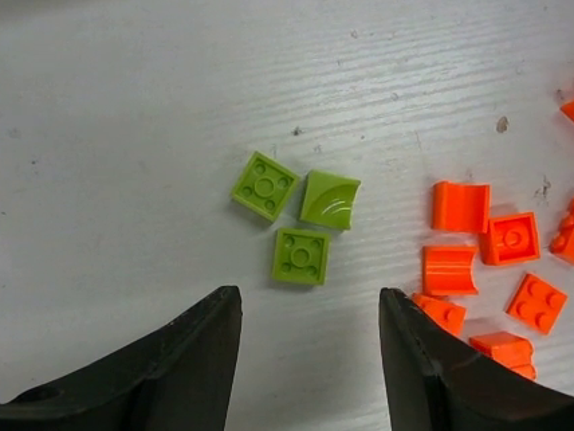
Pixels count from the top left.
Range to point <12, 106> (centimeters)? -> 16.9 cm
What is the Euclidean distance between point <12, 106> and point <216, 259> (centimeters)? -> 7.7 cm
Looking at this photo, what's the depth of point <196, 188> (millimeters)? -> 170 mm
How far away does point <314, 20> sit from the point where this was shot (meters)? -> 0.174 m
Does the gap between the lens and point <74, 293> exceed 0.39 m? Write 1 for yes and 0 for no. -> 0
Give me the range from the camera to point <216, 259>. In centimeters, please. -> 16.9 cm
